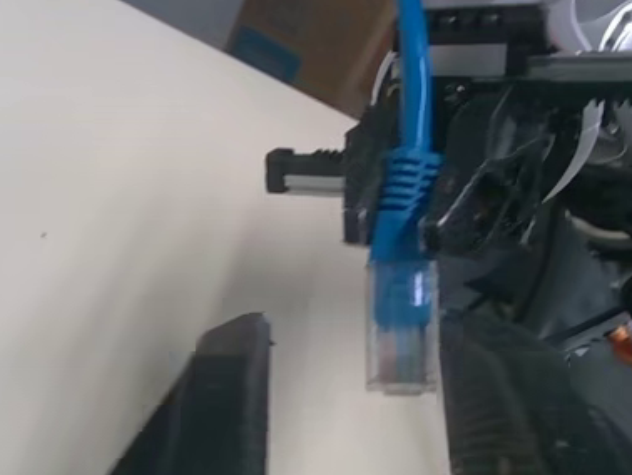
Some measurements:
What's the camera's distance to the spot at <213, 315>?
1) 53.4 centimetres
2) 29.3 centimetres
2)
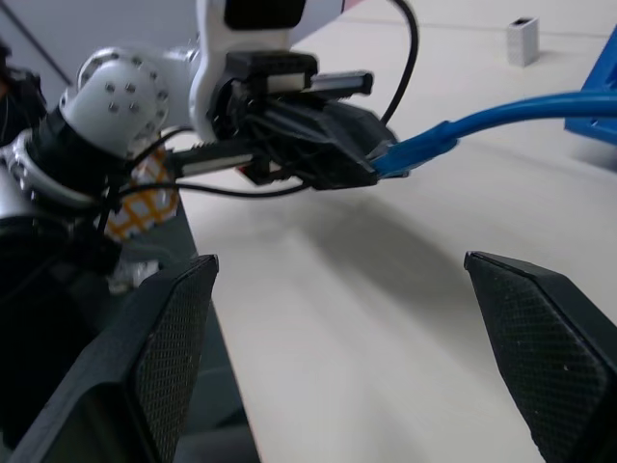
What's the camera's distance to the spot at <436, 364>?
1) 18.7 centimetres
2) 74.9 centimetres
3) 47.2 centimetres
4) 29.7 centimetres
1)
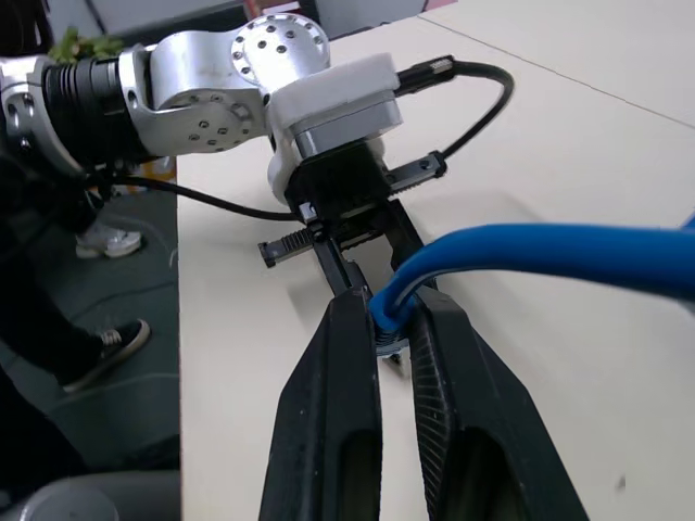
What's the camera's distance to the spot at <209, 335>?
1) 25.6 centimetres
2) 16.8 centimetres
1)
